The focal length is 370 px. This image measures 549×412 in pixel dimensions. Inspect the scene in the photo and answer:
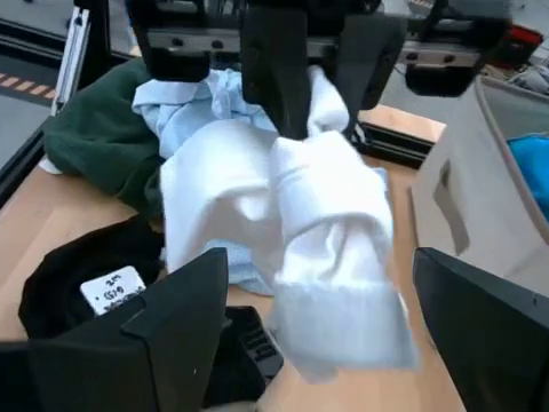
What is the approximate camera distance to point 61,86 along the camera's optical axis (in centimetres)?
50.3

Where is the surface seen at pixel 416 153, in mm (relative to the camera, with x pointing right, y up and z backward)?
(260, 95, -670)

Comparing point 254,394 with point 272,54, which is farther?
point 254,394

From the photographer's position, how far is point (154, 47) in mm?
194

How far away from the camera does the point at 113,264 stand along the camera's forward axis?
1.114 ft

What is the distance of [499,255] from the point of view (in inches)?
13.73

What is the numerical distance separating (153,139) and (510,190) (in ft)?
1.242

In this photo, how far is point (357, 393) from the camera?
14.91 inches

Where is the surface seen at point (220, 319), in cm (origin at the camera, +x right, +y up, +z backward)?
(-1.5, -3.1, -10.1)

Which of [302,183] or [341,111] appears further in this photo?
[341,111]

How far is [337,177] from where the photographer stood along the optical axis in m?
0.122

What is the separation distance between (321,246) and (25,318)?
0.303 m

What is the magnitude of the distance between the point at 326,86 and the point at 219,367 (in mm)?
271

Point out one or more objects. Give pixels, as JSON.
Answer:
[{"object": "white garment", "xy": [317, 218]}]

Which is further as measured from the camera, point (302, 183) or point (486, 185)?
point (486, 185)

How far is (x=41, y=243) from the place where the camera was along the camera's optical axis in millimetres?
396

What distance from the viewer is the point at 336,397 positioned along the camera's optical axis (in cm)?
37.1
